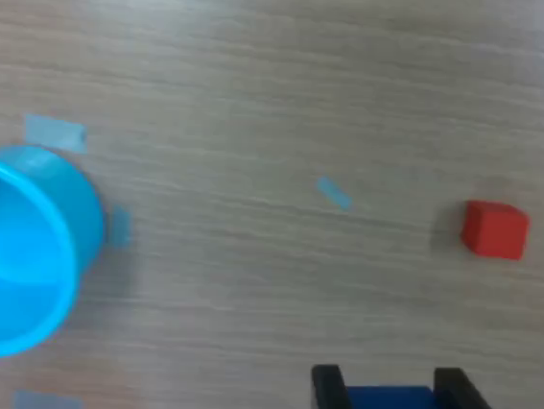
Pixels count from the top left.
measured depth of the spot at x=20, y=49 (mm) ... 317
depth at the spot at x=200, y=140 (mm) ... 329
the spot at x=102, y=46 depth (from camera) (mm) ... 316
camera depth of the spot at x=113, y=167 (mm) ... 334
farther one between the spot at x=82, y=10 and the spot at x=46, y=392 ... spot at x=46, y=392
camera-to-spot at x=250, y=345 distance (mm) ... 365
